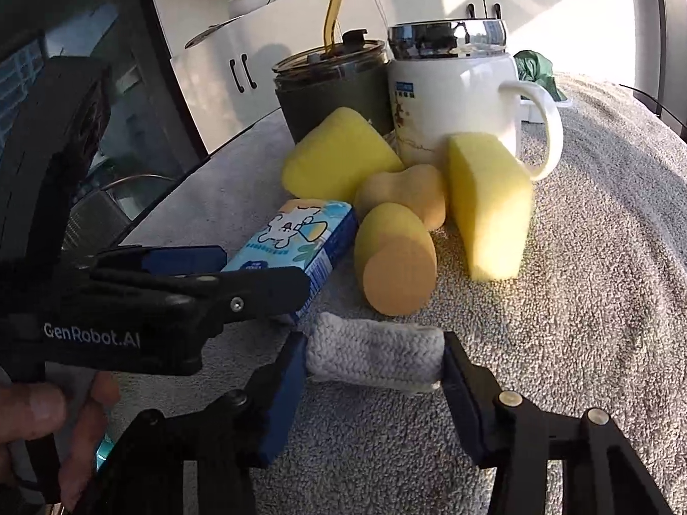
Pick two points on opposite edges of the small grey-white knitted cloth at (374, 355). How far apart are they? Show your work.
Physical span ≈ 2.4 cm
Edge pixels: (371, 385), (379, 321)
Span in the image = √((379 - 371)² + (385 - 321)²) = 64 px
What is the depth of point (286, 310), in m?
0.12
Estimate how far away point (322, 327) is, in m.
0.11
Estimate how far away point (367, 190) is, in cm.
17.7
